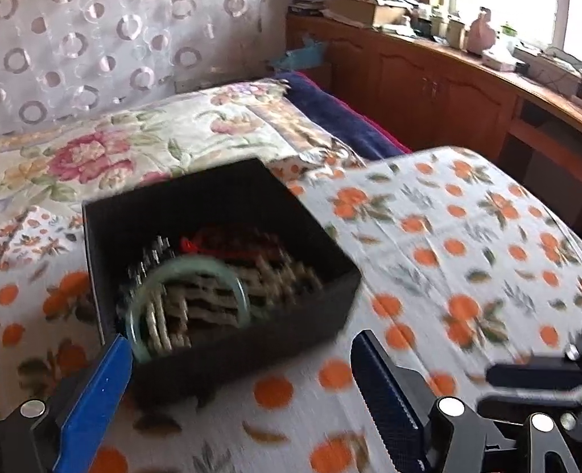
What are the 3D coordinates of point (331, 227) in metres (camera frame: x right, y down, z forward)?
(0.032, -0.007, 0.280)

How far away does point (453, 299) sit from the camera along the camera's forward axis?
0.762ft

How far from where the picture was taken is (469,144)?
1.27 m

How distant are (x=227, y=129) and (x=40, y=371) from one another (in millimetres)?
939

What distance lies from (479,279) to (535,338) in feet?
0.22

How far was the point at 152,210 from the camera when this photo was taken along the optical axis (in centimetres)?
22.3

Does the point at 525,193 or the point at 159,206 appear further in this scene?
the point at 525,193

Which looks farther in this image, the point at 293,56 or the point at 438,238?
the point at 293,56

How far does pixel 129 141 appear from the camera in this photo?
939 millimetres

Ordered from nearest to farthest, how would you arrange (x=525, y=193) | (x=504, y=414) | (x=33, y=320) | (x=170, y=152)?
(x=504, y=414) < (x=33, y=320) < (x=525, y=193) < (x=170, y=152)

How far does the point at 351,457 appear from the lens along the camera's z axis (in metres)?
0.15

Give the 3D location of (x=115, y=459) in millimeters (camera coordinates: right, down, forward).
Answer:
(-87, 116, 136)

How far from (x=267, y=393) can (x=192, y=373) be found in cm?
4.8

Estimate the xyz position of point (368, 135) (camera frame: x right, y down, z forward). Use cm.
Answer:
(24.1, -30.3, 101.6)

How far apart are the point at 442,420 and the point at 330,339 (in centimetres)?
13.5

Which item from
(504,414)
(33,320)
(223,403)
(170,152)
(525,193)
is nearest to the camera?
(504,414)

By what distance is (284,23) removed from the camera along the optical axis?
192.7cm

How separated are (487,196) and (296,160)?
52.4 centimetres

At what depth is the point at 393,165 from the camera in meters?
0.36

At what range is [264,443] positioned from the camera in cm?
15.5

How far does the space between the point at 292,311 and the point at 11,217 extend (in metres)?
0.84

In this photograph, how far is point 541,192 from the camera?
52.85 inches

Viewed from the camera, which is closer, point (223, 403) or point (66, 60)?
point (223, 403)
